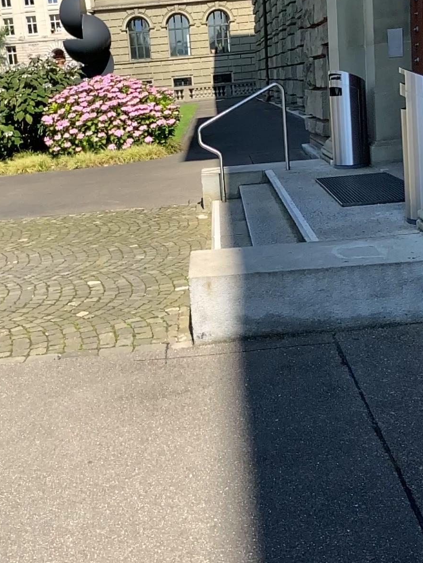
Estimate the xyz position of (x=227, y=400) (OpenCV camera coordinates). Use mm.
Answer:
(77, 561, 3669)

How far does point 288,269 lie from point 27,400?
159 cm

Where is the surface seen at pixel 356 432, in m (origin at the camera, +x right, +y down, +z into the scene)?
(0.60, 0.62, 3.25)

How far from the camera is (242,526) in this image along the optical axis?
271 centimetres

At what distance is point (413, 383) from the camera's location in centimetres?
363

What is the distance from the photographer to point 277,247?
4615 mm

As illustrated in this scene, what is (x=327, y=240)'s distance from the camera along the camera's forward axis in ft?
15.9

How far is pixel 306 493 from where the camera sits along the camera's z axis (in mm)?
2860

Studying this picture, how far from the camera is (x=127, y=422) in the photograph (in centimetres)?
357

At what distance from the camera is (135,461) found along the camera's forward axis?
10.5 feet

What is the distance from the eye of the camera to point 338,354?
4051mm

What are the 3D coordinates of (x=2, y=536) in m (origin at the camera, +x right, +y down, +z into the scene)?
(-0.74, 0.90, 2.78)

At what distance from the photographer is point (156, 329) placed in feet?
16.2
